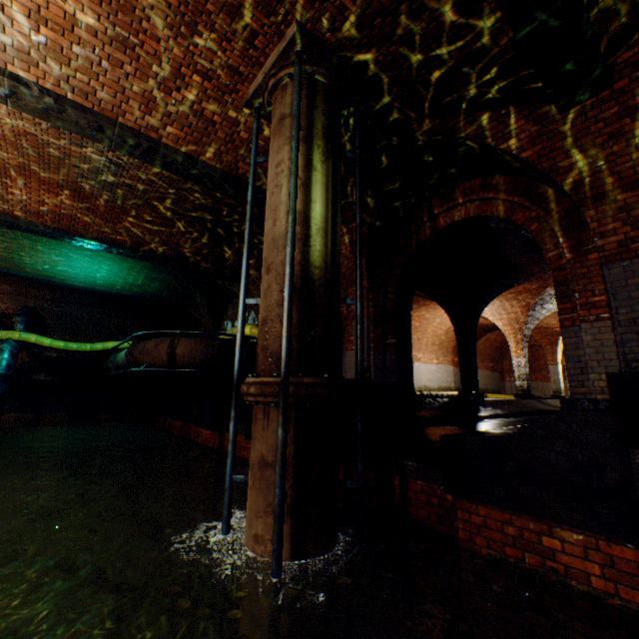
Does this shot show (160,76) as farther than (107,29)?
Yes

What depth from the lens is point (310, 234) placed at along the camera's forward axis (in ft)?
12.5

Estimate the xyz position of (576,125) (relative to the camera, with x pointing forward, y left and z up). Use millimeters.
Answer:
(4512, -3631, 2742)

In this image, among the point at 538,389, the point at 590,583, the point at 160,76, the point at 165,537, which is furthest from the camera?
the point at 538,389

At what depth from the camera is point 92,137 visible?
5.11 m

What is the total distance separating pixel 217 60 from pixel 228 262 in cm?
675

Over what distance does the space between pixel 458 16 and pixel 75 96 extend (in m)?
5.15

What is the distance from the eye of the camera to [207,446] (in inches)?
361

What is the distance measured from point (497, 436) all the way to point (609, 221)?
12.1 ft

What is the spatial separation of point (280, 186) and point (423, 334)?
50.6 ft

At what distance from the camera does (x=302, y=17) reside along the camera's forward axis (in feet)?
12.5

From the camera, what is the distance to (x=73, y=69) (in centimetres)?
428

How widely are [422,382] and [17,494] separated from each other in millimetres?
18580

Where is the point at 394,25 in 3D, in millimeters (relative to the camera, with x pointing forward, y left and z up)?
(3779, -892, 3478)

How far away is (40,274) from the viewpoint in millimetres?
11820

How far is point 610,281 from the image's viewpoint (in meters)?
4.50

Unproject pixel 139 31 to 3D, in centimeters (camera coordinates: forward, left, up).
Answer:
(398, 224, 359)

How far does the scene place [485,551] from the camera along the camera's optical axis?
3.37m

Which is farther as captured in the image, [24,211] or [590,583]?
[24,211]

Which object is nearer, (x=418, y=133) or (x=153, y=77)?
(x=153, y=77)

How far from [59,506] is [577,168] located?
63.3ft

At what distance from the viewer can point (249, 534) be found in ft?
10.8

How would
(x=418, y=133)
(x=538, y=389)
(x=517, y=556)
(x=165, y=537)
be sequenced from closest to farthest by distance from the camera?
(x=517, y=556) → (x=418, y=133) → (x=165, y=537) → (x=538, y=389)
